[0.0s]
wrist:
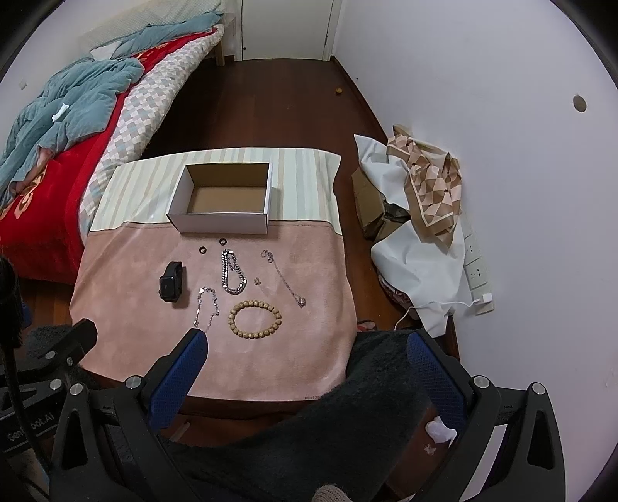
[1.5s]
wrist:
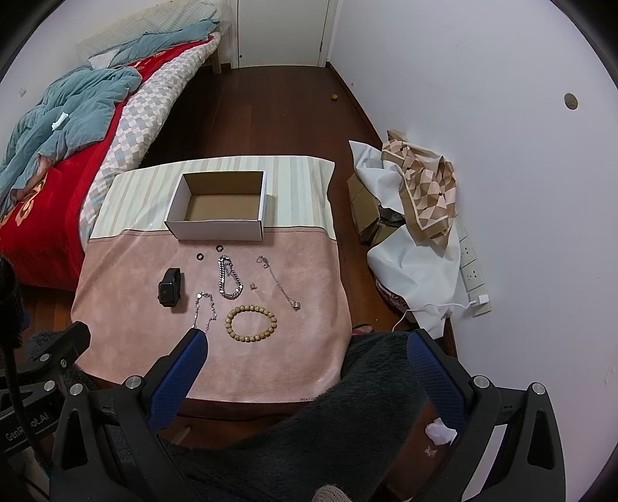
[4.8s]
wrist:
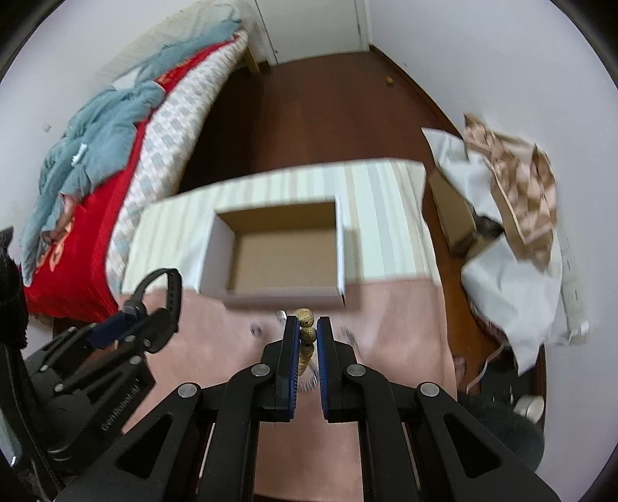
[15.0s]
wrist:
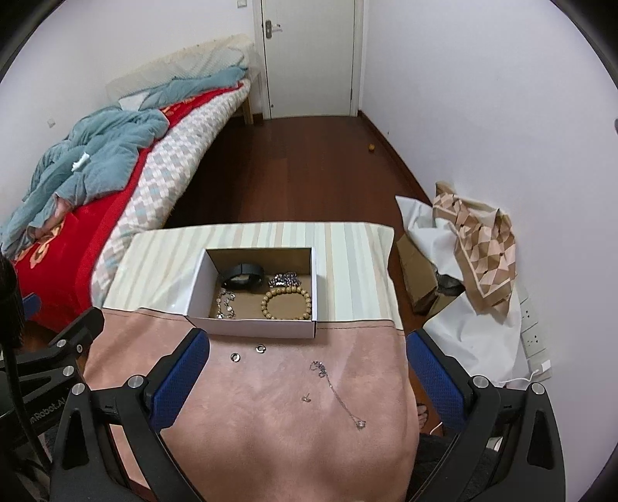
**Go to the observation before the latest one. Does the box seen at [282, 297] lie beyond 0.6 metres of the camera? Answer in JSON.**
{"answer": false}

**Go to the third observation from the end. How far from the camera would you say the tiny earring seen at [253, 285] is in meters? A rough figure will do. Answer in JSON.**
{"answer_m": 0.41}

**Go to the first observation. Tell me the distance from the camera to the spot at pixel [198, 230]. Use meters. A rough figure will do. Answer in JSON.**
{"answer_m": 0.41}

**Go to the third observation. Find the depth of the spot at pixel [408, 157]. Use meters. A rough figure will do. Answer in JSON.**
{"answer_m": 0.94}

